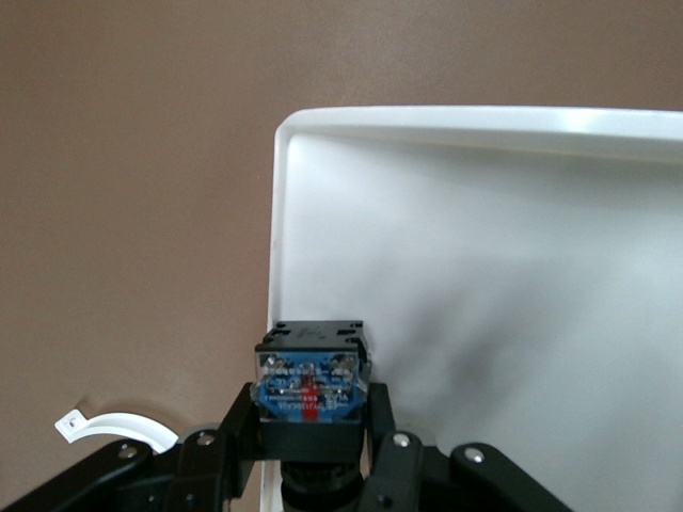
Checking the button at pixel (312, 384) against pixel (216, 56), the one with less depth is the button at pixel (312, 384).
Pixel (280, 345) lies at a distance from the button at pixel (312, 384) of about 1.7 cm.
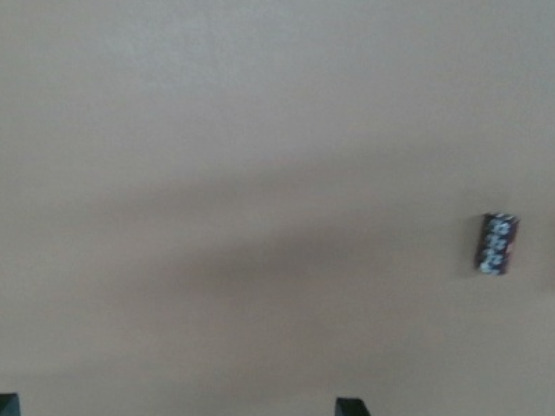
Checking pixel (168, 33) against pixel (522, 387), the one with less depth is pixel (168, 33).
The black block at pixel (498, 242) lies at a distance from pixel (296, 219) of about 20.9 cm.
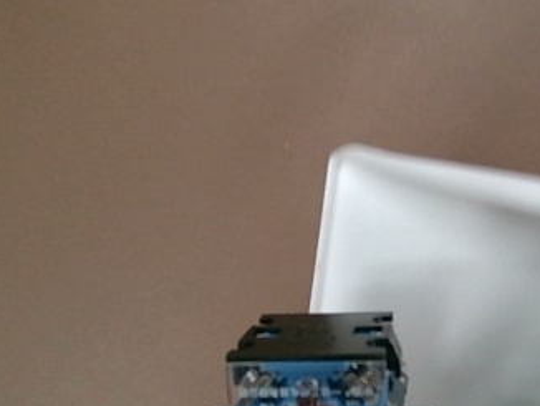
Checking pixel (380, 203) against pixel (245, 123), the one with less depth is pixel (380, 203).
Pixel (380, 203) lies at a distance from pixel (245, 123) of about 22.6 cm.
